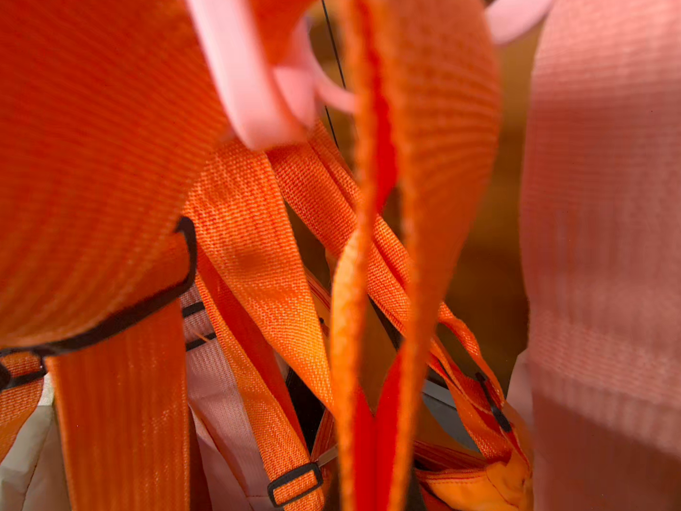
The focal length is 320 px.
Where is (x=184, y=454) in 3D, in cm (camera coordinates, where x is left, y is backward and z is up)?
(4.7, -11.0, -5.7)

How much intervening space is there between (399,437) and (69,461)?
8.0 centimetres

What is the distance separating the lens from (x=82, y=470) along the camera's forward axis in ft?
0.294

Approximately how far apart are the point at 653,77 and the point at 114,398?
13.0 centimetres

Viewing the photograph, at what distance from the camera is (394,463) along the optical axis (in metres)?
0.070

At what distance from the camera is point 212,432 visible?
276 mm

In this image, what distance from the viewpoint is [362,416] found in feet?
0.273

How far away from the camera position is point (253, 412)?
0.652 feet

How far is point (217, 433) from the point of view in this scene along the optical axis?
276mm

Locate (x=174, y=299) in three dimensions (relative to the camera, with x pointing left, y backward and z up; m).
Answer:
(0.045, -0.095, -0.011)

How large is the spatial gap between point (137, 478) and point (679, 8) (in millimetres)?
152

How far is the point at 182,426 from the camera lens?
0.111 meters

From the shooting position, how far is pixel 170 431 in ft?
0.349

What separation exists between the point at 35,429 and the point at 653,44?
0.525 meters

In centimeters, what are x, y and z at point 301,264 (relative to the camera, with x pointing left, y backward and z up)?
(1.5, -13.3, -0.3)

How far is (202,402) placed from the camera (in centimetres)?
26.4
